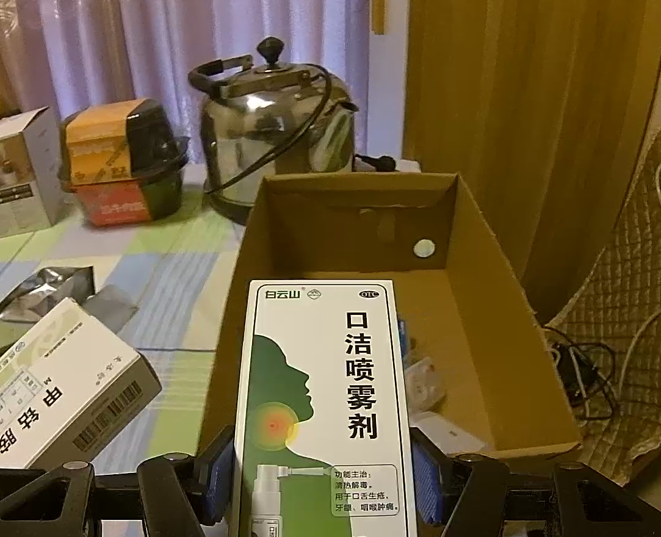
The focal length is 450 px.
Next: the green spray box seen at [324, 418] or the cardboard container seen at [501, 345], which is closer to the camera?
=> The green spray box
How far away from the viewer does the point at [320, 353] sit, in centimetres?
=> 13.8cm
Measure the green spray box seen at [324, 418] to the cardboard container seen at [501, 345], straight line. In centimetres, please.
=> 26.9cm
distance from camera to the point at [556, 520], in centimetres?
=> 6.5cm
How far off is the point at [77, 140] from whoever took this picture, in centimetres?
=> 55.3cm
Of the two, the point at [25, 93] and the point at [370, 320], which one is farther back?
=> The point at [25, 93]
